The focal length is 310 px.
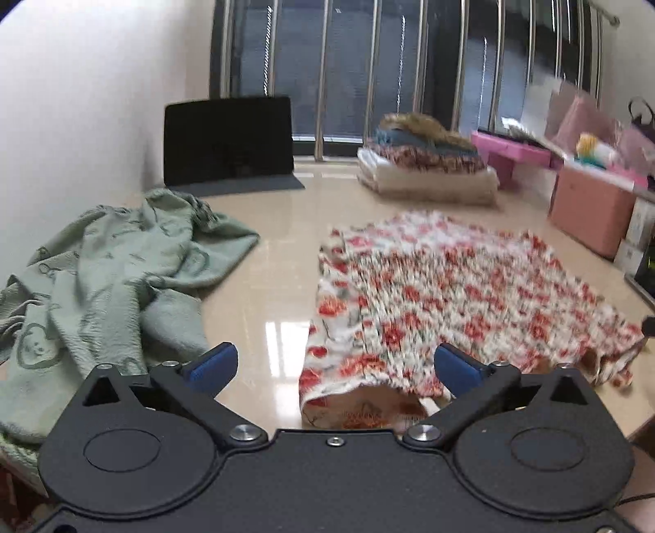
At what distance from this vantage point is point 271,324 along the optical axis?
22.5cm

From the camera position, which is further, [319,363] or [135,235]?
[135,235]

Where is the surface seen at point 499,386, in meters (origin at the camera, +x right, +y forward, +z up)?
(0.047, 0.075, -0.034)

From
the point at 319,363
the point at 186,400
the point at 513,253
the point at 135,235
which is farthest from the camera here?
the point at 513,253

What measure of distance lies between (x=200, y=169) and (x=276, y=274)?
41.9cm

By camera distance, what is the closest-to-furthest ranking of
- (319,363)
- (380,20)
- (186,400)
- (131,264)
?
1. (186,400)
2. (319,363)
3. (131,264)
4. (380,20)

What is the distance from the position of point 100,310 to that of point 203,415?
0.156 meters

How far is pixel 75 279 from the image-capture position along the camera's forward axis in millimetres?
226

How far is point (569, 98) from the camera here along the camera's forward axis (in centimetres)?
53.3

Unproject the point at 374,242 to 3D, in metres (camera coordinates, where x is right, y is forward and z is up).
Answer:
(0.045, 0.360, 0.033)

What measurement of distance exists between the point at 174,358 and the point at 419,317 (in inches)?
6.86

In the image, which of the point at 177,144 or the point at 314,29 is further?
the point at 314,29

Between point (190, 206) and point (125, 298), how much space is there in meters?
0.227

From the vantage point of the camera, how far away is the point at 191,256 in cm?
28.4

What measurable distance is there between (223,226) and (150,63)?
483 millimetres

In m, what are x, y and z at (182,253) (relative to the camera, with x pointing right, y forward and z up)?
(-0.153, 0.276, 0.017)

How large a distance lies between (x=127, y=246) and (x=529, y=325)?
1.290 ft

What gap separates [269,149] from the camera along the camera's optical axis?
610mm

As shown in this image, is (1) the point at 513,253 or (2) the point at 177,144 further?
(2) the point at 177,144

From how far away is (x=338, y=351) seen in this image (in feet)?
0.641

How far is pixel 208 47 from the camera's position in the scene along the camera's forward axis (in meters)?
0.641

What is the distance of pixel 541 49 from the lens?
0.638 m

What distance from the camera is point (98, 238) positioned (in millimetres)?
286
